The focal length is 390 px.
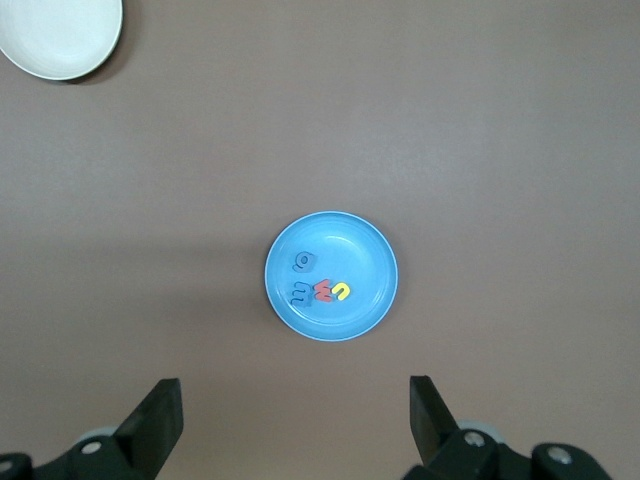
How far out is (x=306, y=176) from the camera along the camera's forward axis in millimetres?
580

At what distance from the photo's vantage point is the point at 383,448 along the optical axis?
2.051 feet

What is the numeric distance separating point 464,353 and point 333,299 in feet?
0.73

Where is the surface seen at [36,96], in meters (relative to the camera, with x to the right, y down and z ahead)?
(-0.433, -0.220, 0.580)

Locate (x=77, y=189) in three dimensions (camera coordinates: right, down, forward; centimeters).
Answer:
(-37.9, -8.1, 59.5)

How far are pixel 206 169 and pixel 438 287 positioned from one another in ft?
1.30

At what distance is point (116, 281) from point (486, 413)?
2.049ft

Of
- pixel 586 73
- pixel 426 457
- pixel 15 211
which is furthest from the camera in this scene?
pixel 15 211

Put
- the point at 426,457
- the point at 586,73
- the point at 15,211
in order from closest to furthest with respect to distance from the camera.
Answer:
the point at 426,457, the point at 586,73, the point at 15,211

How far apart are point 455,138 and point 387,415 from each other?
1.455ft

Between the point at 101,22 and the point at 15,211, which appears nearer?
the point at 101,22

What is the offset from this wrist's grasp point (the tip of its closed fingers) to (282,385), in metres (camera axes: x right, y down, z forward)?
(-0.053, 0.171, 0.456)

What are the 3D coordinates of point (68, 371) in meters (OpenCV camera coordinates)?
(-0.417, 0.214, 0.630)

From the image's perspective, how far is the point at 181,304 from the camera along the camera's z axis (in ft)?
2.00

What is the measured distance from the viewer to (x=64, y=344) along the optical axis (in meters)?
0.62

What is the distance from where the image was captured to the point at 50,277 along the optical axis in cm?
61.3

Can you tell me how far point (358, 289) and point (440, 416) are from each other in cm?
47.5

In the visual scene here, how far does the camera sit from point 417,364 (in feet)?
1.99

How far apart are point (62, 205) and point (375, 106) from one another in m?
0.51

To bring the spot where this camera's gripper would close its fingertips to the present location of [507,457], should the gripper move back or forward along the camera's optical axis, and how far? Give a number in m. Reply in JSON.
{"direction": "back", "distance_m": 0.061}

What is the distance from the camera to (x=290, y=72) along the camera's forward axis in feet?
1.85

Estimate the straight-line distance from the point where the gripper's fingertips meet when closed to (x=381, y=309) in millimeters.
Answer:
430

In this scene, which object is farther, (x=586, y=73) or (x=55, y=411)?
(x=55, y=411)

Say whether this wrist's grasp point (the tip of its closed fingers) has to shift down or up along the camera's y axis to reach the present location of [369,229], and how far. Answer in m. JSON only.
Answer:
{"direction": "up", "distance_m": 0.078}

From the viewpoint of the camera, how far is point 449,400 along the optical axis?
2.008 feet

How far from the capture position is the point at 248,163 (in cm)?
58.1

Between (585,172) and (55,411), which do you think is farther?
(55,411)
